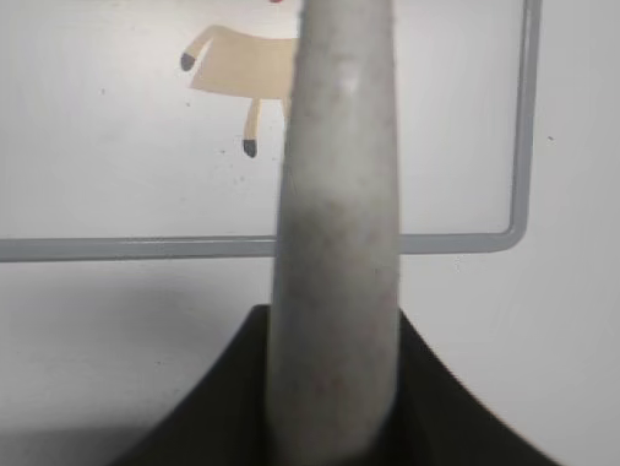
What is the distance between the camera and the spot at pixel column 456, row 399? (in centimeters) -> 8.4
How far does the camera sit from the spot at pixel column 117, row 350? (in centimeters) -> 24.2
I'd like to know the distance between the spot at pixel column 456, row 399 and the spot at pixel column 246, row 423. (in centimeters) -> 2.9
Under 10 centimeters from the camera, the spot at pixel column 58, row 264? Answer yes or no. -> no
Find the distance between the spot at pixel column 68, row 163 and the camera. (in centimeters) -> 22.6
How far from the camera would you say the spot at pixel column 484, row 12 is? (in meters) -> 0.238
